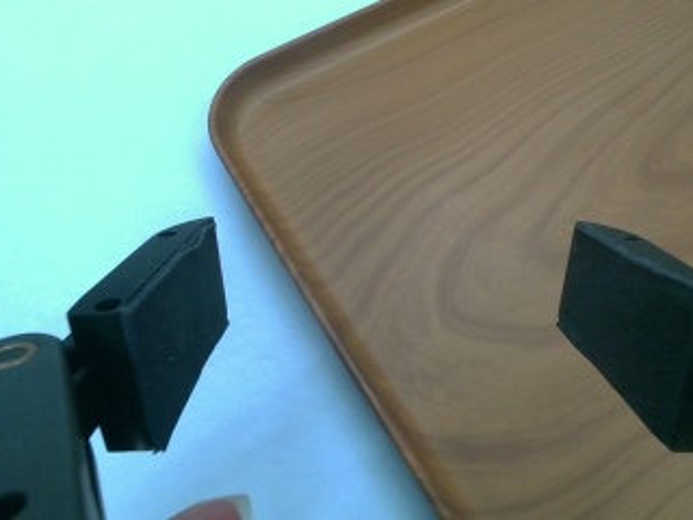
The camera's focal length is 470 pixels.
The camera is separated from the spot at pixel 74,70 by 0.211 m.
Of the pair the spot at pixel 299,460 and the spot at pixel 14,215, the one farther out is the spot at pixel 14,215.
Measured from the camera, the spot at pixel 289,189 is 0.175 m away.
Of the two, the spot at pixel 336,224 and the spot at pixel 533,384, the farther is the spot at pixel 336,224.
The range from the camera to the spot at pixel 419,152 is 0.179 m.
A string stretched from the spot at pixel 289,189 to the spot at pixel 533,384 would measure 0.106 m.
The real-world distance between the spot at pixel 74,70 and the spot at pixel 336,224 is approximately 0.144 m.
